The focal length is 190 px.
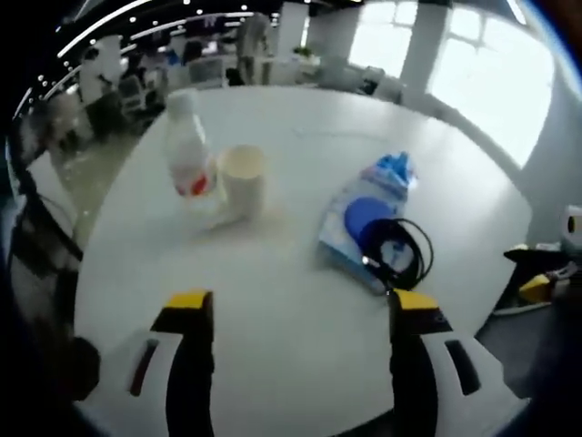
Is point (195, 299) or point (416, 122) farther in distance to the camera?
point (416, 122)

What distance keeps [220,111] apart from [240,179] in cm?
47.6

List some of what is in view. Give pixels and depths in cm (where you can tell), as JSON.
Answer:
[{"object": "round white table", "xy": [273, 300], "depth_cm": 19.6}, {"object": "cream cup", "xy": [243, 177], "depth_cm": 20.1}, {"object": "black cable coil", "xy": [397, 250]}, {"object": "blue pouch", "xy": [368, 214], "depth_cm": 28.7}, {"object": "clear plastic bottle", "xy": [188, 146]}]

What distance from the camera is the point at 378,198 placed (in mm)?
316

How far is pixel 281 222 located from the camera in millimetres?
270

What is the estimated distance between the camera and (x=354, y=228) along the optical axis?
0.26 m

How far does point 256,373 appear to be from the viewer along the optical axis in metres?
0.14

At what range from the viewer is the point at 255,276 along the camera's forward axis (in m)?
0.21

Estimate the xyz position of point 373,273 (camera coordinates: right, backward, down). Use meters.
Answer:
(0.090, -0.213, 0.070)

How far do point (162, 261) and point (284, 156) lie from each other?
0.30 meters

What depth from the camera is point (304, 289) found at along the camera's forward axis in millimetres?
211

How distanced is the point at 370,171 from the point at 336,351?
1.062 ft

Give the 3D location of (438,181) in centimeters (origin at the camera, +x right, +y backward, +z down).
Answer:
(40.1, -44.1, -9.5)

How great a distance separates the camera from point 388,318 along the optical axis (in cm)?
19.4

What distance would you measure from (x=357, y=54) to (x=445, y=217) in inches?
172.03

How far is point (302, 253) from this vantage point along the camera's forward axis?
0.794 feet

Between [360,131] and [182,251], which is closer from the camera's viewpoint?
[182,251]

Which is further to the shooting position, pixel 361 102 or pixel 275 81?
pixel 275 81
